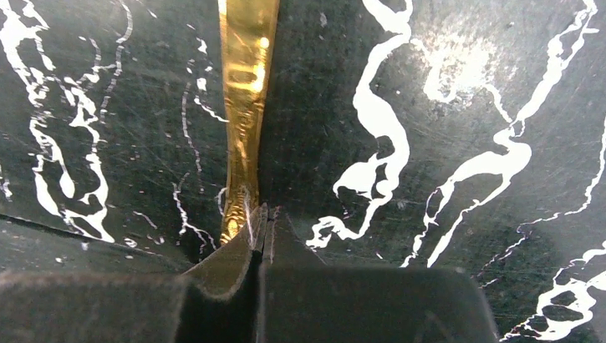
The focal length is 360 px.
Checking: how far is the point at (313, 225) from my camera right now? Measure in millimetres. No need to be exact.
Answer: Roughly 161 mm
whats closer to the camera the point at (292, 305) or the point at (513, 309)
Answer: The point at (292, 305)
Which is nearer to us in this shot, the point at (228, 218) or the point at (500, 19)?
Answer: The point at (500, 19)
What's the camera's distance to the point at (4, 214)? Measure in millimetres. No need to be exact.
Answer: Roughly 192 mm
